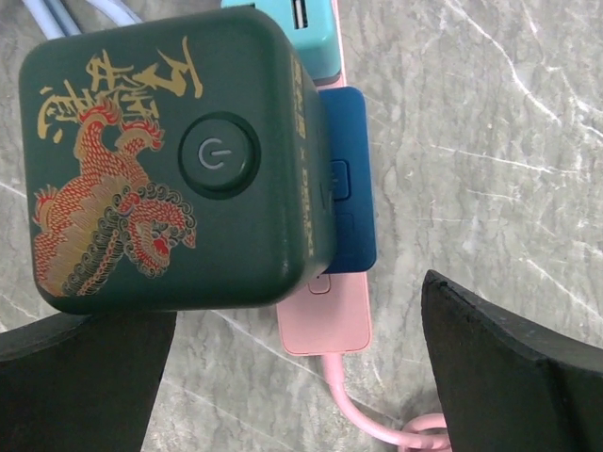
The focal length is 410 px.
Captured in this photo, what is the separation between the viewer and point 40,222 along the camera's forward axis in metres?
0.081

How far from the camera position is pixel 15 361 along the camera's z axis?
0.227 feet

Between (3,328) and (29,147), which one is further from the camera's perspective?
(3,328)

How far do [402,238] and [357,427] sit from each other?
0.109m

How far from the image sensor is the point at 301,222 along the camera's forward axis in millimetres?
76

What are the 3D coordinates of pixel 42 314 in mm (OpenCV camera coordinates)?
(-121, 42, 193)

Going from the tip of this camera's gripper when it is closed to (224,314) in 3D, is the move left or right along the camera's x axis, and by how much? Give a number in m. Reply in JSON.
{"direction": "left", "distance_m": 0.039}

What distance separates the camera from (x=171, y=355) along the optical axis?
0.674 ft

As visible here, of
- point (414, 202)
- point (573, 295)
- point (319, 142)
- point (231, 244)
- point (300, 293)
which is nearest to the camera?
point (231, 244)

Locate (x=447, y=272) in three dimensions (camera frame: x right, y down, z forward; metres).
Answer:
(0.087, 0.028, 0.240)

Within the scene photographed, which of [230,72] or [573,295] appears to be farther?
[573,295]

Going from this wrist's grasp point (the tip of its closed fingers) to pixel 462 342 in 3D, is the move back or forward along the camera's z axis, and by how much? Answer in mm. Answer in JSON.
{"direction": "back", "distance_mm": 45}

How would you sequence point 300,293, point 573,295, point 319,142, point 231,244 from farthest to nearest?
point 573,295 > point 300,293 > point 319,142 > point 231,244

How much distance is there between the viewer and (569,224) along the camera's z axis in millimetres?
260

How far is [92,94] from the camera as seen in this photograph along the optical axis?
7.7 cm

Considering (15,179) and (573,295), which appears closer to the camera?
(15,179)

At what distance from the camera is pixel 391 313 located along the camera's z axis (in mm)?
231

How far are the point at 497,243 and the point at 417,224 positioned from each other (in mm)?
57

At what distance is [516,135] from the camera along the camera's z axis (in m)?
0.253

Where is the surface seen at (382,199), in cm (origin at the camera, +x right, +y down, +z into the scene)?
(4.6, -1.5, 23.2)

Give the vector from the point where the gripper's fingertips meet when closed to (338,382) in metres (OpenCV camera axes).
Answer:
(0.019, 0.059, 0.051)

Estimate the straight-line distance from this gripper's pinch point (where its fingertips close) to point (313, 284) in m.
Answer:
0.040

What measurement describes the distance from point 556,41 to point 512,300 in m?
0.174

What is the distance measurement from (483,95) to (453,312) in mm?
187

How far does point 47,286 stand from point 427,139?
0.692ft

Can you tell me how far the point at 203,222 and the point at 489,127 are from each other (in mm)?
230

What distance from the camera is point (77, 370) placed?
0.087 meters
